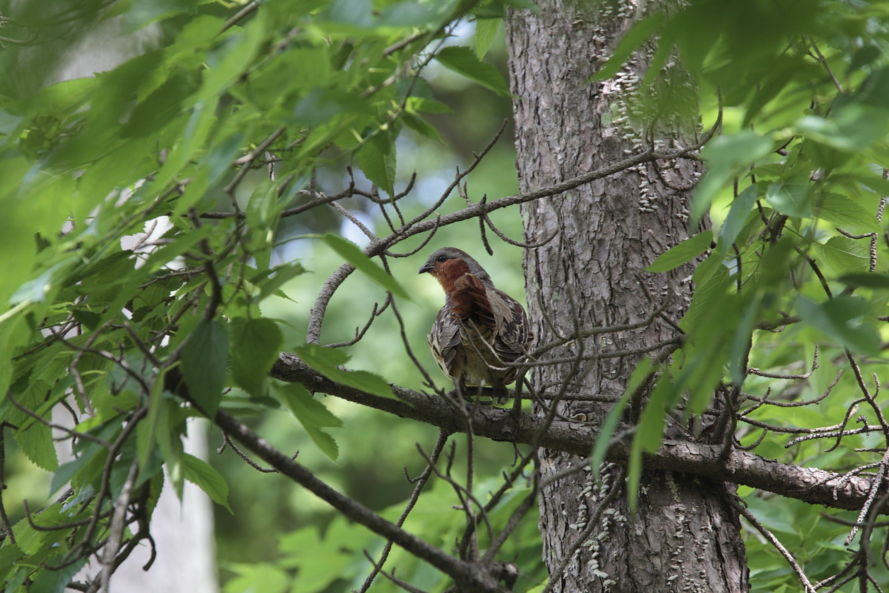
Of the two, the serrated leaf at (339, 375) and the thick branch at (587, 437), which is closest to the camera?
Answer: The serrated leaf.
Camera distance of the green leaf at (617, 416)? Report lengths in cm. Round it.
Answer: 64 centimetres.
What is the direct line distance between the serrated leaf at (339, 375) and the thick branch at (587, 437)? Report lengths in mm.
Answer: 325 millimetres.
